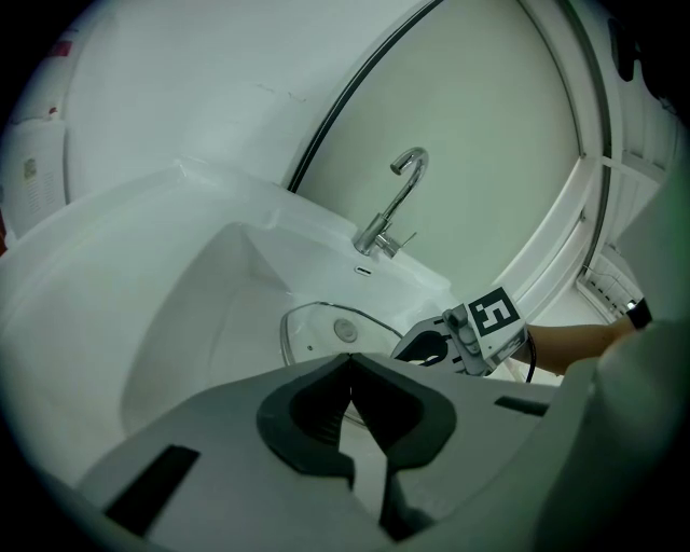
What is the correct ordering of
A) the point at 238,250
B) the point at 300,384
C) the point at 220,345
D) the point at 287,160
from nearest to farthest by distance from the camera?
the point at 300,384 → the point at 220,345 → the point at 238,250 → the point at 287,160

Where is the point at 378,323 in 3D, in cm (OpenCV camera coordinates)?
(9.3, 14.1, 45.9)

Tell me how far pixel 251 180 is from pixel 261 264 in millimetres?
196

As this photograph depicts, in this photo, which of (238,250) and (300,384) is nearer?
(300,384)

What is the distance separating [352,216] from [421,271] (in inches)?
12.97

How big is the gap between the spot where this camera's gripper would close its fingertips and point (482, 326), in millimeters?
164

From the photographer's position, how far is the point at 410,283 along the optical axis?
479mm

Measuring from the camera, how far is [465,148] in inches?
17.87

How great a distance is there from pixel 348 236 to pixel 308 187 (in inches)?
8.68

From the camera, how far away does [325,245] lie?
342 millimetres

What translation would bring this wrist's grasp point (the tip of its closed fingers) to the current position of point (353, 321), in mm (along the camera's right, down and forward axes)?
(8, 68, 306)

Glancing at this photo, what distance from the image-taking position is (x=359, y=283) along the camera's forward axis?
1.352 feet

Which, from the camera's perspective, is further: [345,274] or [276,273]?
[345,274]

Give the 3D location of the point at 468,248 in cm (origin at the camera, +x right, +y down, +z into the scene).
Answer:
(65.8, -14.7, 75.8)

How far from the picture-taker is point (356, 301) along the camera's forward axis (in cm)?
43.5

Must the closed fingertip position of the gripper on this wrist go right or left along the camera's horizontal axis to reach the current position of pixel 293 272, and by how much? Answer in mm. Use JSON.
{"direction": "left", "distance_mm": 123}

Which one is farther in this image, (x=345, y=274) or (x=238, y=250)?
(x=345, y=274)

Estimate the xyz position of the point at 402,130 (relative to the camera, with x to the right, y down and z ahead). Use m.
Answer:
(0.180, -0.469, 0.409)

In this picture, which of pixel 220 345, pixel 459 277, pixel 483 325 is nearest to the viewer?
pixel 483 325

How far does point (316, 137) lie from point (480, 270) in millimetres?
1147

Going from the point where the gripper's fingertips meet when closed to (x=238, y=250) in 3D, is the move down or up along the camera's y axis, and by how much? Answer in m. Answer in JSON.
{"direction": "up", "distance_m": 0.099}

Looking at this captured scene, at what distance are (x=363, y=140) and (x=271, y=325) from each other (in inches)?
22.05

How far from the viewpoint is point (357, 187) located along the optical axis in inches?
19.66

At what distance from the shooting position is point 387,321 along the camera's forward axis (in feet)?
1.585

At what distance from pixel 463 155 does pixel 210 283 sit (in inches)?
33.57

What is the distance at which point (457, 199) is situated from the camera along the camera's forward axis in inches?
22.98

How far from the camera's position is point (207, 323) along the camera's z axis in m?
0.169
